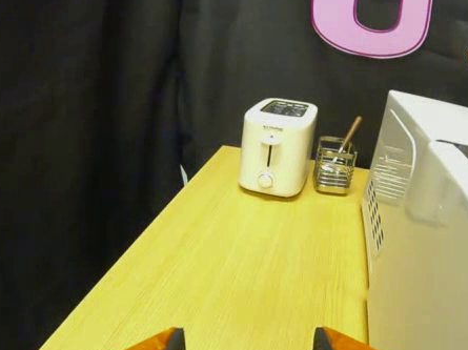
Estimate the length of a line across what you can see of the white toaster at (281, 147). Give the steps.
True size ≈ 12.6 cm
Edges: (241, 143), (310, 151)
Size in the image = √((310 - 241)² + (151 - 143)²) = 69 px
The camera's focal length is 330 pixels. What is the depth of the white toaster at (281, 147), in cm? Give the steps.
Depth = focal length · true size / size in the image = 330 · 12.6 / 69 = 60.3 cm
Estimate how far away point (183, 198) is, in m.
0.597
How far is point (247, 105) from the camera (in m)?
0.819
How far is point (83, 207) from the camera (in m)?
0.599
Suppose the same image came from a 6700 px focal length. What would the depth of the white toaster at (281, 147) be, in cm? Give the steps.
Depth = focal length · true size / size in the image = 6700 · 12.6 / 69 = 1223.5 cm
